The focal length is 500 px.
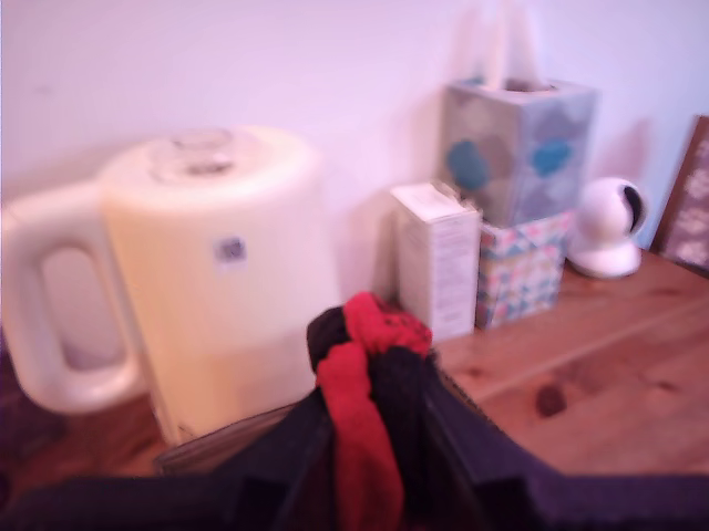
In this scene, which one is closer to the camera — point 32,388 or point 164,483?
point 164,483

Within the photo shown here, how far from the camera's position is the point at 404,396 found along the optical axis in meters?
0.097

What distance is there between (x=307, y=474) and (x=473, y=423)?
0.108ft

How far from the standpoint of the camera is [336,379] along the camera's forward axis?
10.1 cm

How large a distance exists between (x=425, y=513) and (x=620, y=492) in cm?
4.7

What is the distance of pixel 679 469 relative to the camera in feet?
1.285

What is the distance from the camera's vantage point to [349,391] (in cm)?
9.8

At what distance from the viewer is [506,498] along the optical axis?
0.059 m

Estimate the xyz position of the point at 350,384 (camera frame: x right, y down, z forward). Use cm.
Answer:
(-0.1, 2.3, 10.0)

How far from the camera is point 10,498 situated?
41.3 centimetres

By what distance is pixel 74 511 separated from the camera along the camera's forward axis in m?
0.055

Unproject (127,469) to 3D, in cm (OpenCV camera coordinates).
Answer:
(-19.6, 17.1, 42.9)

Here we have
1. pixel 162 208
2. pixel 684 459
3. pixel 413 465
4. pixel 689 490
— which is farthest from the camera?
pixel 684 459

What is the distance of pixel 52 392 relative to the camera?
13.44 inches

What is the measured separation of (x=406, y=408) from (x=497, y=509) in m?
0.036

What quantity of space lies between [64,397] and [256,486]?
0.352 meters

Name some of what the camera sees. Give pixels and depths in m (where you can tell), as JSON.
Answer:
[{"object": "cream plastic electric kettle", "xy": [212, 277], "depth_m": 0.284}, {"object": "fabric", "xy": [362, 364]}]

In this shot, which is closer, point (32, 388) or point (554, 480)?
point (554, 480)
